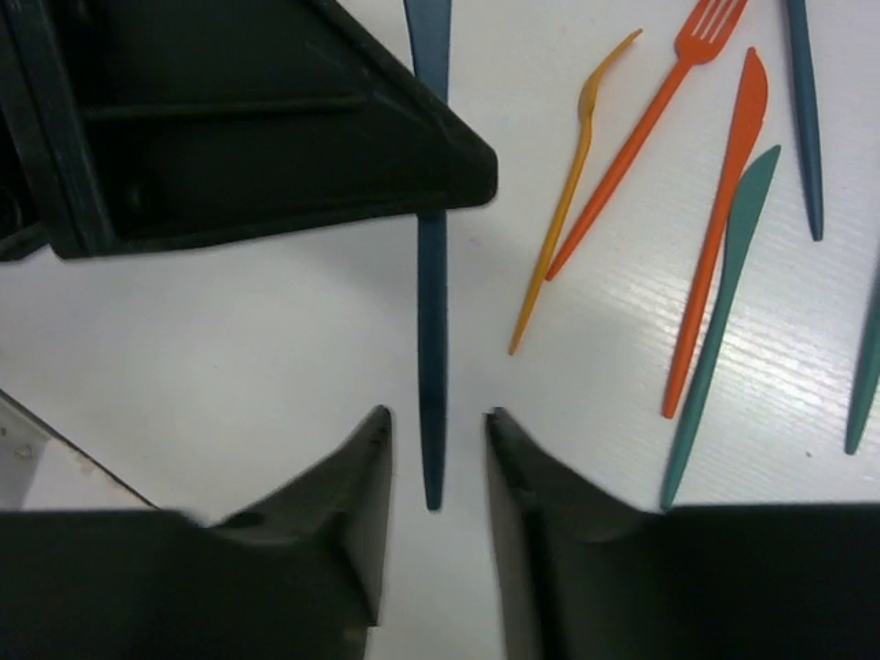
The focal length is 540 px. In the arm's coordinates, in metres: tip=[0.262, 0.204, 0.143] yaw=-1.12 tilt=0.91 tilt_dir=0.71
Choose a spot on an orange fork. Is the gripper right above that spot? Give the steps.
Orange fork: pixel (710, 24)
Spot straight below the gripper: (530, 381)
Gap right in the picture ≈ 0.094 m
Gap up in the picture ≈ 0.180 m
Picture right, in the arm's axes = (cos(yaw), sin(yaw)) = (cos(-1.12), sin(-1.12)) = (0.436, -0.900)
Picture up, in the arm's axes = (-sin(yaw), cos(yaw)) = (0.900, 0.436)
Move = gap right * picture right + gap up * picture up = 0.094 * (0.436, -0.900) + 0.180 * (0.900, 0.436) = (0.203, -0.006) m
New position = tip + move = (0.262, 0.204) + (0.203, -0.006) = (0.465, 0.198) m
Length of the move = sqrt(0.203^2 + (-0.006)^2) = 0.203 m
Lined up (within 0.02 m)? 0.203 >= 0.02, so no
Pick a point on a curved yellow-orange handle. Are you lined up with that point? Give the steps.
Curved yellow-orange handle: pixel (591, 88)
Spot straight below the gripper: (530, 381)
Gap right in the picture ≈ 0.036 m
Gap up in the picture ≈ 0.156 m
Picture right, in the arm's axes = (cos(yaw), sin(yaw)) = (cos(-1.12), sin(-1.12)) = (0.436, -0.900)
Picture up, in the arm's axes = (-sin(yaw), cos(yaw)) = (0.900, 0.436)
Move = gap right * picture right + gap up * picture up = 0.036 * (0.436, -0.900) + 0.156 * (0.900, 0.436) = (0.156, 0.036) m
New position = tip + move = (0.262, 0.204) + (0.156, 0.036) = (0.418, 0.240) m
Length of the move = sqrt(0.156^2 + 0.036^2) = 0.160 m
Lined up (within 0.02 m)? 0.160 >= 0.02, so no
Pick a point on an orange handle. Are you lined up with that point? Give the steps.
Orange handle: pixel (640, 134)
Spot straight below the gripper: (530, 381)
Gap right in the picture ≈ 0.060 m
Gap up in the picture ≈ 0.128 m
Picture right, in the arm's axes = (cos(yaw), sin(yaw)) = (cos(-1.12), sin(-1.12)) = (0.436, -0.900)
Picture up, in the arm's axes = (-sin(yaw), cos(yaw)) = (0.900, 0.436)
Move = gap right * picture right + gap up * picture up = 0.060 * (0.436, -0.900) + 0.128 * (0.900, 0.436) = (0.141, 0.002) m
New position = tip + move = (0.262, 0.204) + (0.141, 0.002) = (0.403, 0.206) m
Length of the move = sqrt(0.141^2 + 0.002^2) = 0.141 m
Lined up (within 0.02 m)? 0.141 >= 0.02, so no
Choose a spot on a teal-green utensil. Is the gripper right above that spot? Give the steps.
Teal-green utensil: pixel (752, 186)
Spot straight below the gripper: (530, 381)
Gap right in the picture ≈ 0.111 m
Gap up in the picture ≈ 0.097 m
Picture right, in the arm's axes = (cos(yaw), sin(yaw)) = (cos(-1.12), sin(-1.12)) = (0.436, -0.900)
Picture up, in the arm's axes = (-sin(yaw), cos(yaw)) = (0.900, 0.436)
Move = gap right * picture right + gap up * picture up = 0.111 * (0.436, -0.900) + 0.097 * (0.900, 0.436) = (0.136, -0.058) m
New position = tip + move = (0.262, 0.204) + (0.136, -0.058) = (0.398, 0.146) m
Length of the move = sqrt(0.136^2 + (-0.058)^2) = 0.148 m
Lined up (within 0.02 m)? 0.148 >= 0.02, so no
